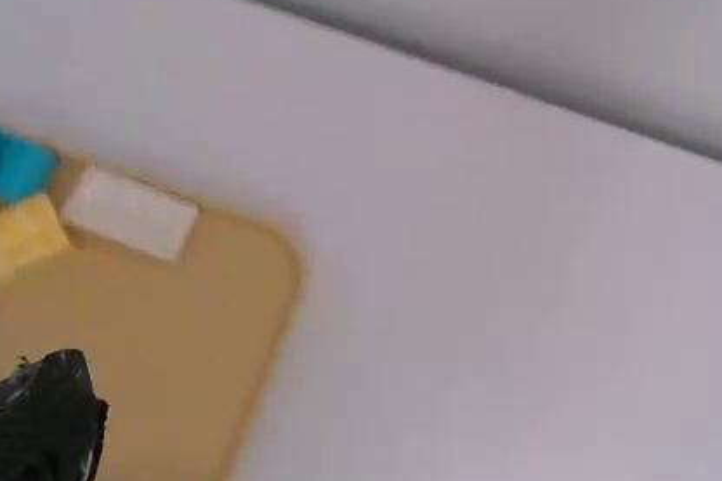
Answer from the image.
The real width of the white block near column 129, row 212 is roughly 3.4 centimeters.
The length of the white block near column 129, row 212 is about 6.6 centimeters.
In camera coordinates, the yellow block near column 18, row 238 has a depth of 34.0 centimeters.
